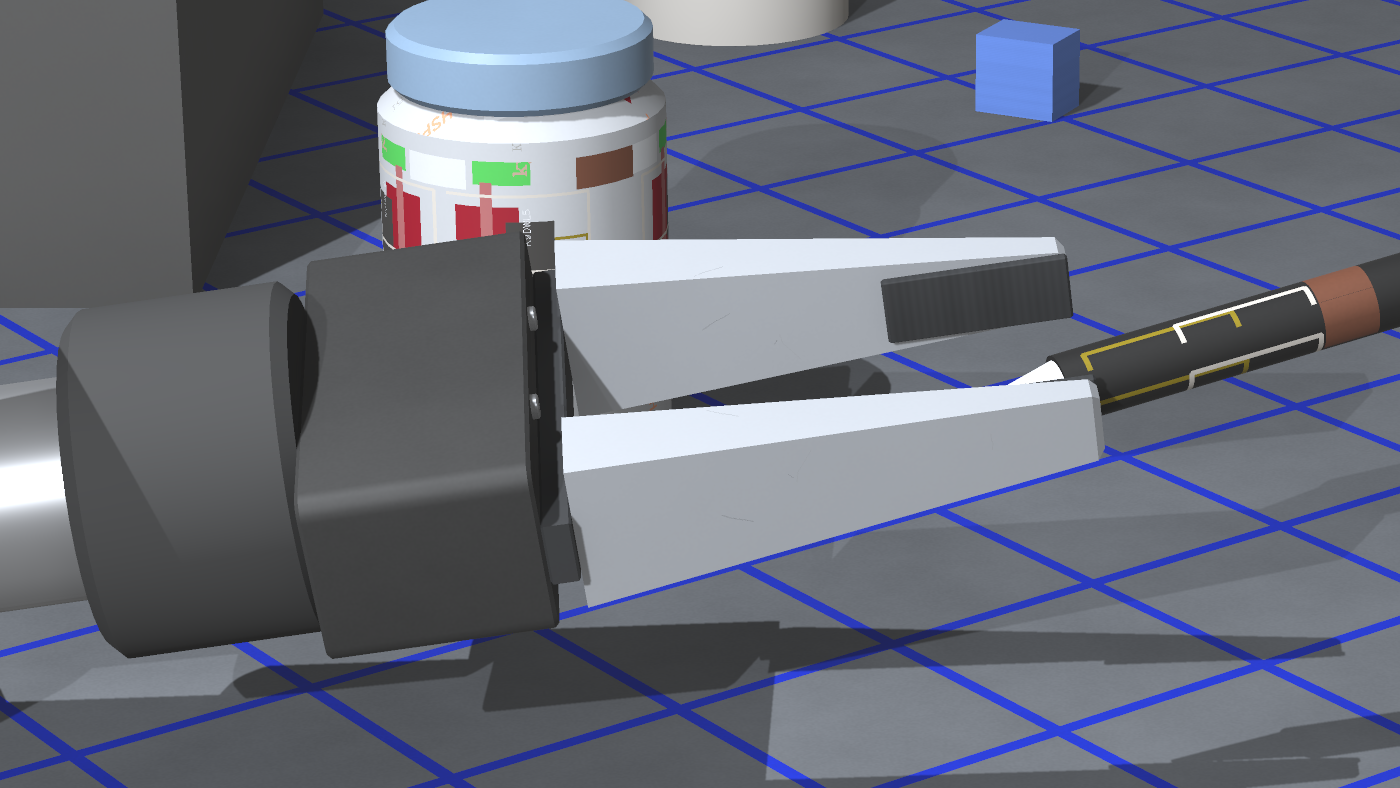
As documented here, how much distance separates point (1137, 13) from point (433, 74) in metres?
0.49

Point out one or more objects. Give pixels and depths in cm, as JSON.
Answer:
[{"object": "block", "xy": [1027, 70], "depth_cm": 134.4}]

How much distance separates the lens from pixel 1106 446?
108.6cm

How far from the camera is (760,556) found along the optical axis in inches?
33.96

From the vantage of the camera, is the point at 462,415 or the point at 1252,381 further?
the point at 1252,381

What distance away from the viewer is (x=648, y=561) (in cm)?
85.8

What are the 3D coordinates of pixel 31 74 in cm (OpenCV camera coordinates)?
(-17.8, -8.5, 117.3)

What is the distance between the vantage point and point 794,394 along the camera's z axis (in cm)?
112.4

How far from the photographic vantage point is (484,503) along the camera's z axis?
2.767 feet

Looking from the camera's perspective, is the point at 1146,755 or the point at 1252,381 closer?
the point at 1146,755

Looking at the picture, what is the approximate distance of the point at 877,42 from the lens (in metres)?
1.43

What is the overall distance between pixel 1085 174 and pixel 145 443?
0.49m

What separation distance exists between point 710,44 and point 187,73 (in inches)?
11.27

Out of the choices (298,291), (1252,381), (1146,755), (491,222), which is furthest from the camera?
(298,291)

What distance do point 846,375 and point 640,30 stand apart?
0.459 feet

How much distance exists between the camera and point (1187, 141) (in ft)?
4.34

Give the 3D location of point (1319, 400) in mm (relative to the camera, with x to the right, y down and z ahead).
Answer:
(156, 2, 1114)

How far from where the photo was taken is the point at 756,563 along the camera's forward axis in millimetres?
1018
